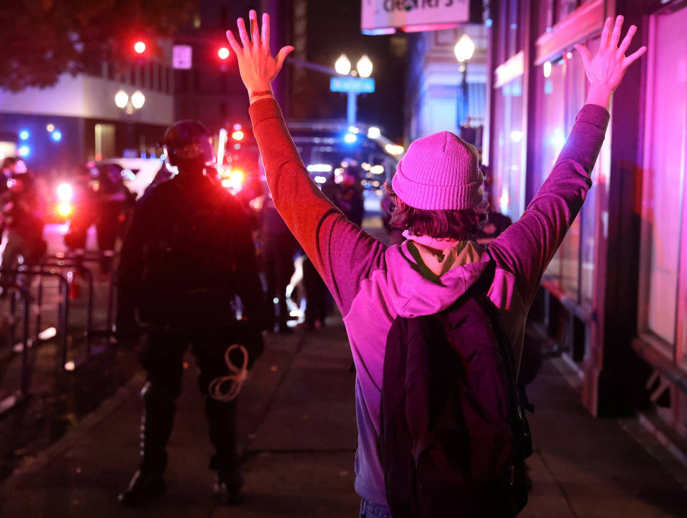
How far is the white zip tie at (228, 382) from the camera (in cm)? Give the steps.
Edges: (245, 347), (218, 401)
Actual size ≈ 34.9 cm
Size in pixels = √((245 - 218)² + (401 - 347)²) = 60 px
Focal length ≈ 790 px
Depth = focal length · actual size / size in pixels = 790 · 34.9 / 60 = 459.5 cm
